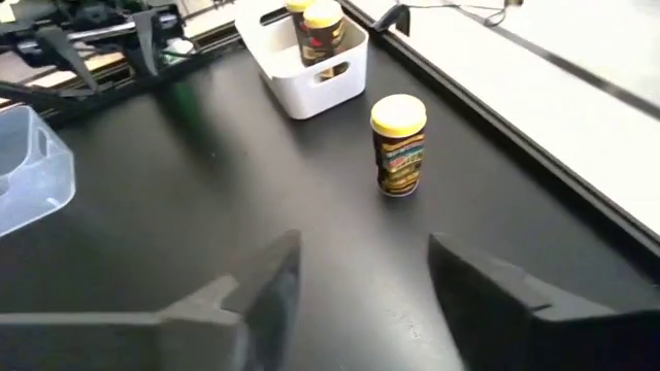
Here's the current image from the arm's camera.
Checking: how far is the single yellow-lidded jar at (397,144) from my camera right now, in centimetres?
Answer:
32.6 cm.
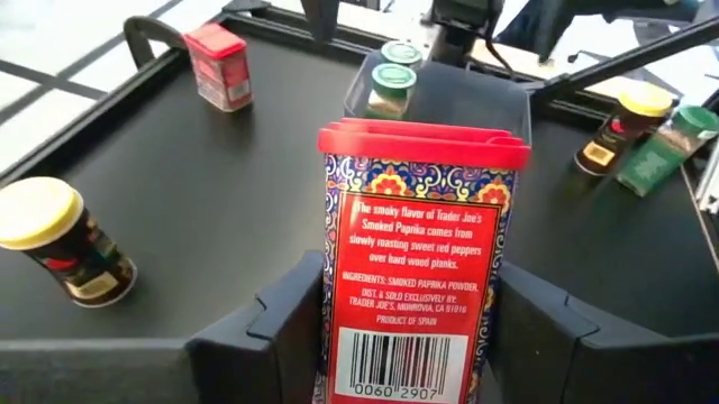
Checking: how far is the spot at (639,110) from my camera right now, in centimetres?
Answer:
45.4 cm.
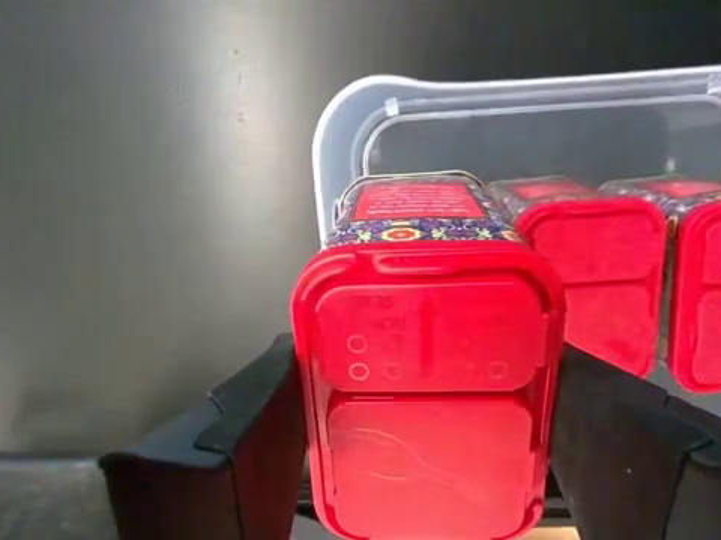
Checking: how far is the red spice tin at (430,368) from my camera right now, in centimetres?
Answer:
8.7 cm.
